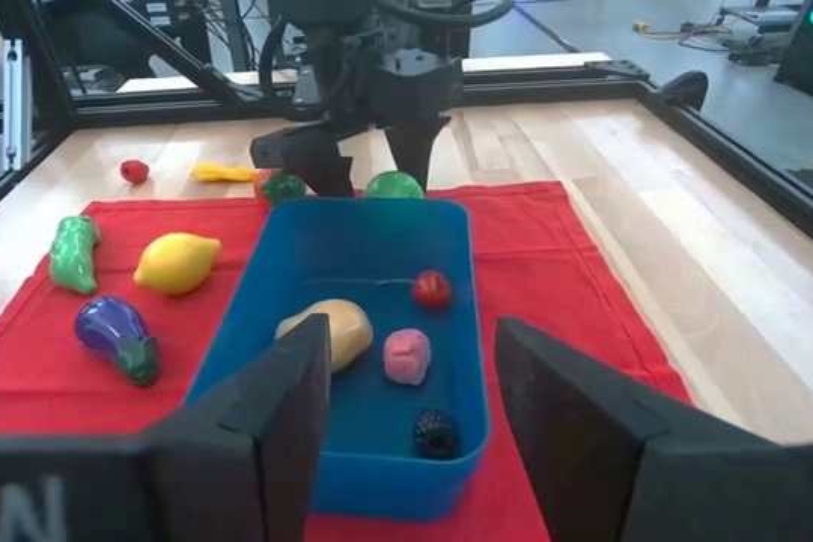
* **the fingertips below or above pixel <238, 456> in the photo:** above
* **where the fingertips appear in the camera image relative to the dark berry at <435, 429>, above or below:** above
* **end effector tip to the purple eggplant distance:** 25 centimeters
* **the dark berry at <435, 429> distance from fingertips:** 15 centimeters
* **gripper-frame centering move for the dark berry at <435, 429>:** 2 centimeters right, then 11 centimeters down
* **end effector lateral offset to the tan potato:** 2 centimeters left
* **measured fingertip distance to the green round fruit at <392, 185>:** 28 centimeters
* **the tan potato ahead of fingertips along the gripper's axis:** 15 centimeters
